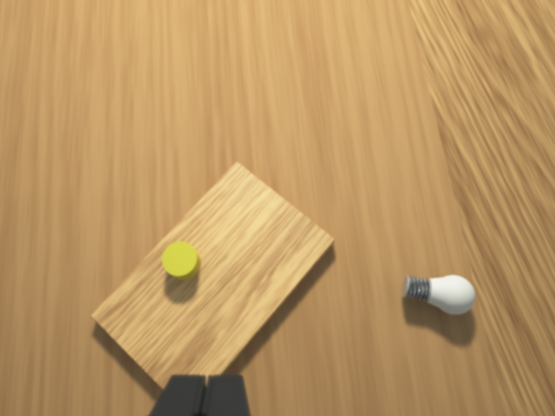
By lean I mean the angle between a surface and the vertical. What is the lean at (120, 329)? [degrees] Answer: 90
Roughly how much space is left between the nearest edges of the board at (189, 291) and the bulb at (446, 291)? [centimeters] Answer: 4.8
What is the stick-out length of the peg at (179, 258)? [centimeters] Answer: 1.4
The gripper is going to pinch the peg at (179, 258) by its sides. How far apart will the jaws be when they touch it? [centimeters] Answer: 2.1
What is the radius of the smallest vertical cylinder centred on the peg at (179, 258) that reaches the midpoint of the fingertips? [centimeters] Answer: 8.1
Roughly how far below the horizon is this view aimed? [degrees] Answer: 72
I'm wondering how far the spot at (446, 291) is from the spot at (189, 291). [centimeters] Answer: 15.3
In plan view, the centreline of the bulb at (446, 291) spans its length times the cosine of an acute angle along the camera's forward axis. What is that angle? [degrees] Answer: 77
